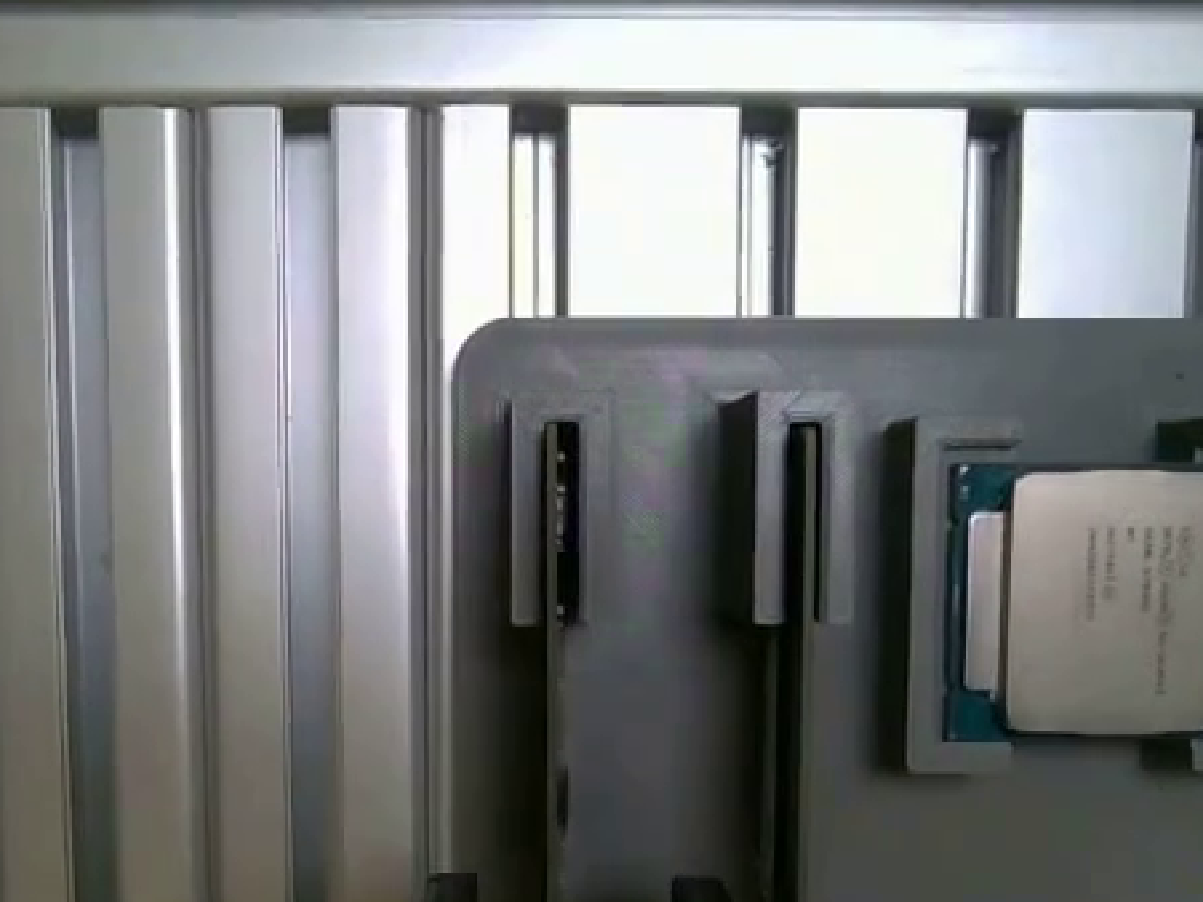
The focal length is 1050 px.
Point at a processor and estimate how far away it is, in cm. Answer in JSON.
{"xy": [1124, 601], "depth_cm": 16.6}
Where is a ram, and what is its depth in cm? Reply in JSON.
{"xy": [564, 529], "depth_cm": 16.3}
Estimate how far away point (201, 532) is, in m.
0.19
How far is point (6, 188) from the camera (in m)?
0.18
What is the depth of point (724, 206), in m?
0.18
